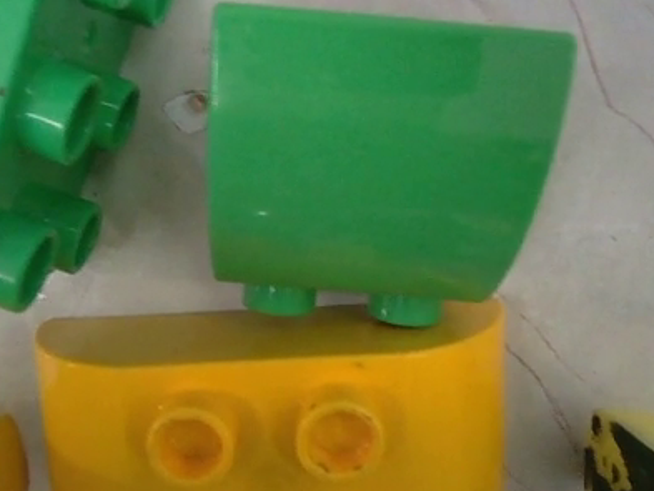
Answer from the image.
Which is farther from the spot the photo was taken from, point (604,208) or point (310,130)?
Point (604,208).
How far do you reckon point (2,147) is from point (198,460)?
Approximately 4.0 cm.
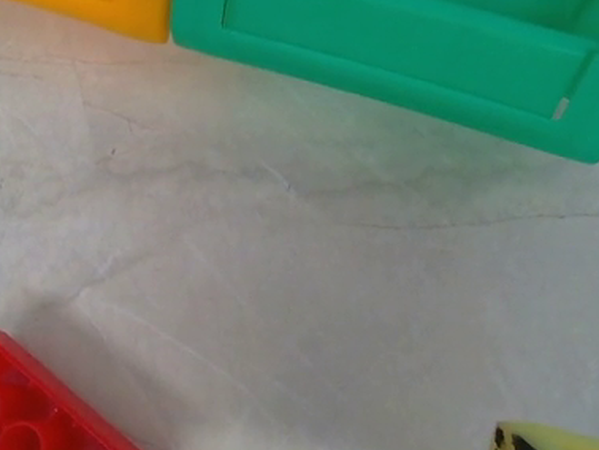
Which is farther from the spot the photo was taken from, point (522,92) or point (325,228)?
Point (325,228).
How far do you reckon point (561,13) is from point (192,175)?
Approximately 12.7 cm.
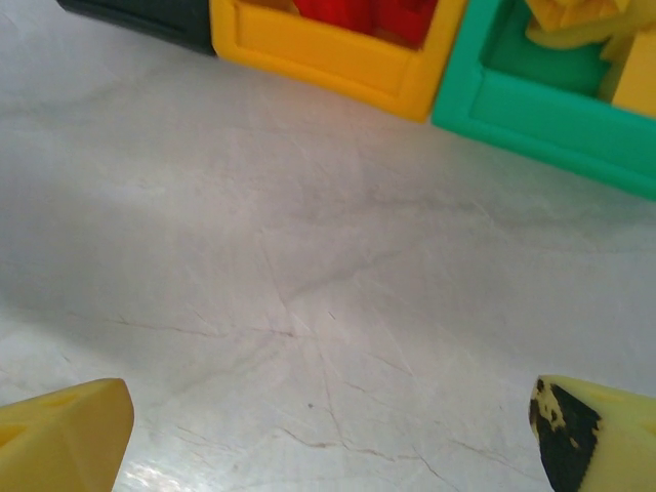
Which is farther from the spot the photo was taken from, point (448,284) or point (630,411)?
Point (448,284).
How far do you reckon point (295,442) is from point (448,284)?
Approximately 10.6 cm.
